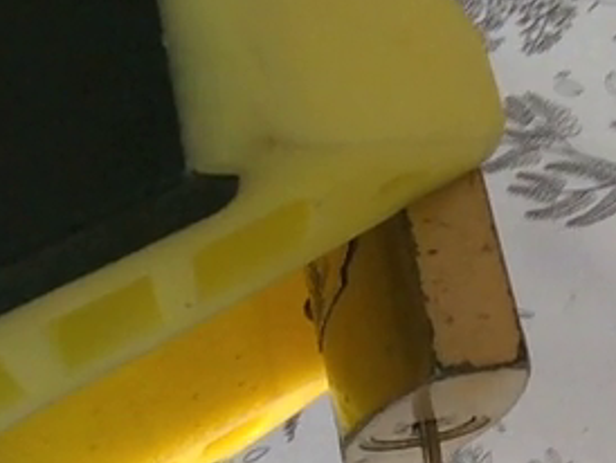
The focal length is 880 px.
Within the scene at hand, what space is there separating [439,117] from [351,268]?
0.02 m

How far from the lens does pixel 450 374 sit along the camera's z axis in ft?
0.24

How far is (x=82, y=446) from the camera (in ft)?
0.35

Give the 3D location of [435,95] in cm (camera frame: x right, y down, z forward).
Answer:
(1.0, -1.1, 7.2)

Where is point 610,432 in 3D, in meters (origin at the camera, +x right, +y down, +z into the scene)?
(0.058, 0.039, 0.162)

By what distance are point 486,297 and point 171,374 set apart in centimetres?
5.0

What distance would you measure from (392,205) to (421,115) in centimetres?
1.0

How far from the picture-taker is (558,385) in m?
0.17

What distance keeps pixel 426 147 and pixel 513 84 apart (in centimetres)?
13.3

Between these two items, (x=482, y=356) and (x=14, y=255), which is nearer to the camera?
(x=14, y=255)

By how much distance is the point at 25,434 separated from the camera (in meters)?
0.11

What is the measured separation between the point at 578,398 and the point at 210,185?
133 millimetres

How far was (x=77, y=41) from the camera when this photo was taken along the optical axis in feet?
0.17

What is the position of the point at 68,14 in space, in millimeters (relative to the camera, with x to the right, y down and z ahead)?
(-13, -12, 54)

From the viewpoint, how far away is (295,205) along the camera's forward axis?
66mm

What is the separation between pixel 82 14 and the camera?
2.13 inches

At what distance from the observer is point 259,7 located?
0.06 metres

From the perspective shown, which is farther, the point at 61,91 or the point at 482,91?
the point at 482,91

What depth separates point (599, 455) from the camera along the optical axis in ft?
0.53

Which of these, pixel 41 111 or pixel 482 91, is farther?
pixel 482 91

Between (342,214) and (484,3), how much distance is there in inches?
5.81
